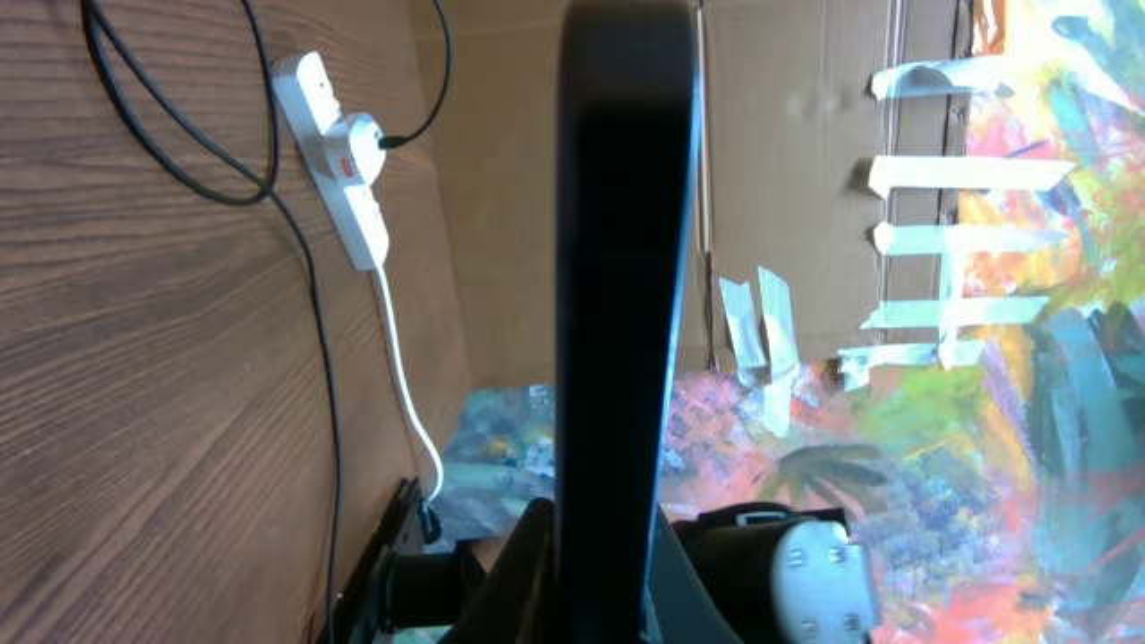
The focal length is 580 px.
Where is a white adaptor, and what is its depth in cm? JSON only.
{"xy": [335, 136], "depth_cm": 48.4}
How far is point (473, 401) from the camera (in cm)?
108.3
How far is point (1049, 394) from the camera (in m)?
1.07
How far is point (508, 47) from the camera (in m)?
0.90
